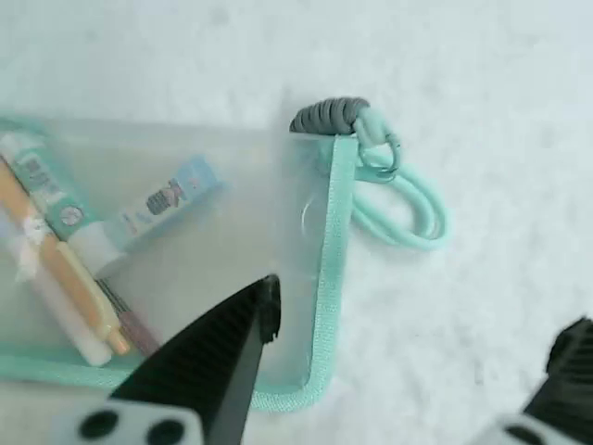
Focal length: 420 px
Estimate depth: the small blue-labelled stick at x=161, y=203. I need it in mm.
Around 216 mm
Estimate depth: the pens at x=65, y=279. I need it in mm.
Around 197 mm
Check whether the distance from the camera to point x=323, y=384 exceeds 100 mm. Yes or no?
Yes
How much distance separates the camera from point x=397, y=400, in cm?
Around 20.3 cm
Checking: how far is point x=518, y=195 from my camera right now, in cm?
Around 20.6 cm
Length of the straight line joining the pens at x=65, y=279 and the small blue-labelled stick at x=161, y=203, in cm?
Around 5.6 cm
